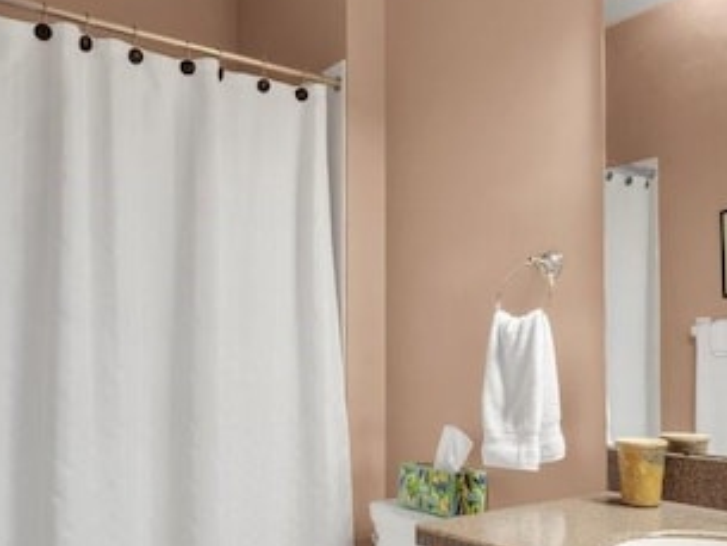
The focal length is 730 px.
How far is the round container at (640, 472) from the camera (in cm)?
141.4
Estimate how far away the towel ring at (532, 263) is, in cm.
172.9
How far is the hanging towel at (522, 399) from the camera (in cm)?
165.9
